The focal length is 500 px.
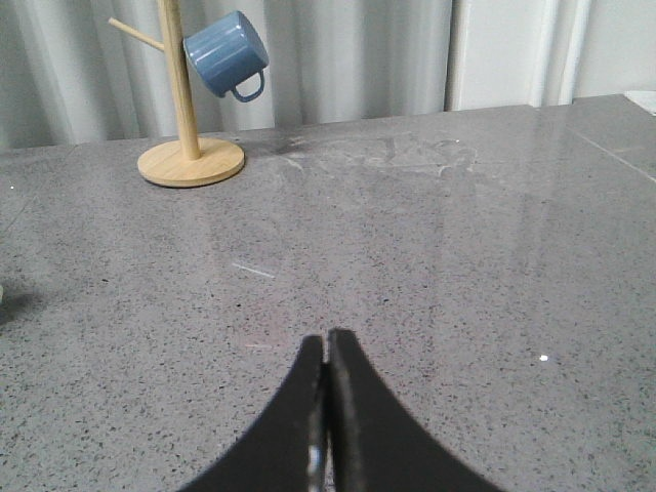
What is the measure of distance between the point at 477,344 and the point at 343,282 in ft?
0.38

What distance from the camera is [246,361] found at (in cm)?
34.1

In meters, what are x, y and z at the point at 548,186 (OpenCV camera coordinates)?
(0.241, -0.052, 0.547)

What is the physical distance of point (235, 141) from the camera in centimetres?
70.5

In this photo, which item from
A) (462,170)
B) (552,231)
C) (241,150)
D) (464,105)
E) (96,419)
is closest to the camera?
(96,419)

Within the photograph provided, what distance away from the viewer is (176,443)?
28.8 centimetres

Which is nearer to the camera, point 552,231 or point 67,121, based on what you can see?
point 552,231

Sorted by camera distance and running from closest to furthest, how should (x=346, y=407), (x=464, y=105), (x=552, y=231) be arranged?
(x=346, y=407) → (x=552, y=231) → (x=464, y=105)

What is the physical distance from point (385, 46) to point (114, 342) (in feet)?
1.90

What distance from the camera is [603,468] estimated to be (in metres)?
0.27

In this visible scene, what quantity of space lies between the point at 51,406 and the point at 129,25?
532 mm

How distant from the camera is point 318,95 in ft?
2.54

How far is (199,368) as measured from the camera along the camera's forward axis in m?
0.34

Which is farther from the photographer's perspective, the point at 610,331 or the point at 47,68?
the point at 47,68

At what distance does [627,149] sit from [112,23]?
0.61 metres

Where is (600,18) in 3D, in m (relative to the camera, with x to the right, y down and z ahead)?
(0.400, -0.313, 0.740)

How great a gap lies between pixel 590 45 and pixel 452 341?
2.050ft

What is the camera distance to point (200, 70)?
530 millimetres

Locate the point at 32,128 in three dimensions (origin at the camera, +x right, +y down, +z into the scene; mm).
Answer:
(-416, -150, 725)

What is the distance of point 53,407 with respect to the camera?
0.32m

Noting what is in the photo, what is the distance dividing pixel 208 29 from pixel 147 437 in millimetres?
417

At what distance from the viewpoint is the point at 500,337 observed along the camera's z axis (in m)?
0.35
